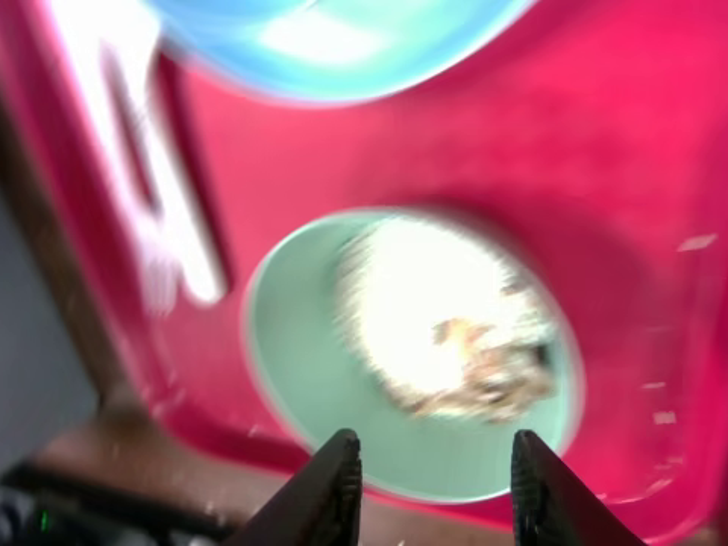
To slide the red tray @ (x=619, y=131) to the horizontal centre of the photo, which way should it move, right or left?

left

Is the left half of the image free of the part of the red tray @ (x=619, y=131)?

yes

